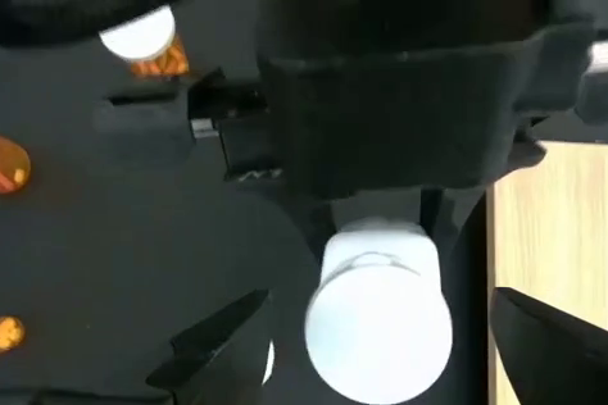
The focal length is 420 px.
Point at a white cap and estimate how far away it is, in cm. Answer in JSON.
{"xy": [376, 326], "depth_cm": 10.8}
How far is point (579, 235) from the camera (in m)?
0.305
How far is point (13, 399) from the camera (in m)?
0.035
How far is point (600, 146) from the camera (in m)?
0.311
